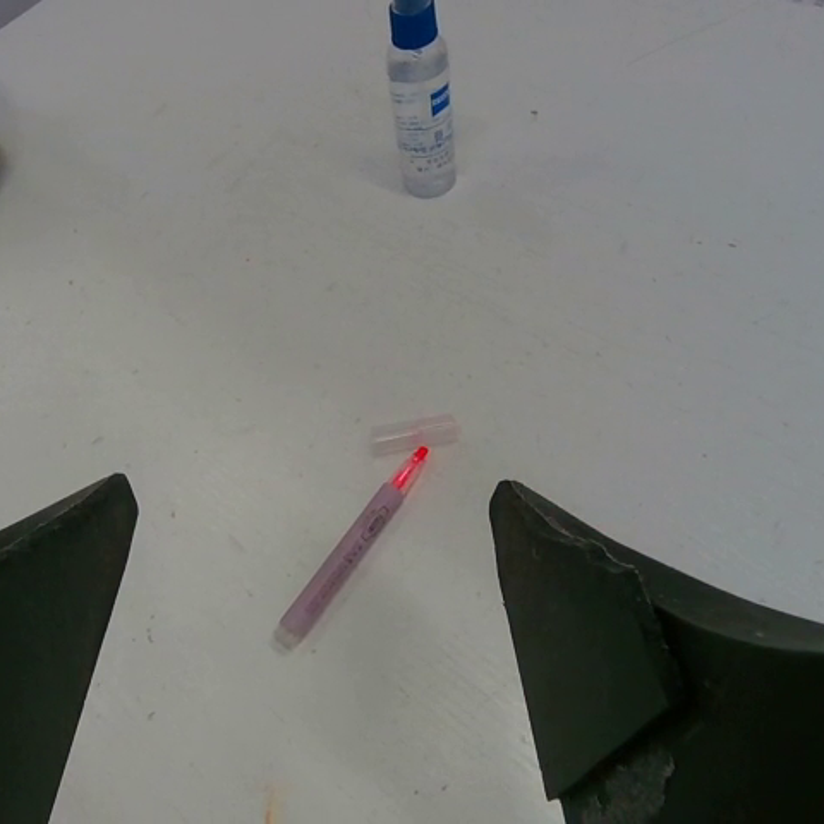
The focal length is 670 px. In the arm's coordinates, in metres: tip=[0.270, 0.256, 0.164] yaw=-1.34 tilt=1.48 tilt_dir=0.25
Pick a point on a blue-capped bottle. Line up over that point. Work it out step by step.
Blue-capped bottle: at (419, 98)
Spot straight below the gripper: (392, 665)
Gap right in the picture ~ 0.034 m
Gap up in the picture ~ 0.264 m
Picture right, in the arm's axes = (cos(yaw), sin(yaw)) = (cos(-1.34), sin(-1.34)) = (0.229, -0.973)
Picture up, in the arm's axes = (-sin(yaw), cos(yaw)) = (0.973, 0.229)
Move = gap right * picture right + gap up * picture up = 0.034 * (0.229, -0.973) + 0.264 * (0.973, 0.229) = (0.265, 0.027) m
Target = tip + move = (0.270, 0.256) + (0.265, 0.027) = (0.535, 0.283) m
Distance to move = sqrt(0.265**2 + 0.027**2) = 0.266 m
Lined up before the move (within 0.02 m)? 0.266 >= 0.02, so no
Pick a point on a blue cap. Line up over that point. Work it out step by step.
Blue cap: at (412, 30)
Spot straight below the gripper: (392, 665)
Gap right in the picture ~ 0.034 m
Gap up in the picture ~ 0.267 m
Picture right, in the arm's axes = (cos(yaw), sin(yaw)) = (cos(-1.34), sin(-1.34)) = (0.229, -0.973)
Picture up, in the arm's axes = (-sin(yaw), cos(yaw)) = (0.973, 0.229)
Move = gap right * picture right + gap up * picture up = 0.034 * (0.229, -0.973) + 0.267 * (0.973, 0.229) = (0.268, 0.028) m
Target = tip + move = (0.270, 0.256) + (0.268, 0.028) = (0.538, 0.284) m
Distance to move = sqrt(0.268**2 + 0.028**2) = 0.269 m
Lined up before the move (within 0.02 m)? 0.269 >= 0.02, so no
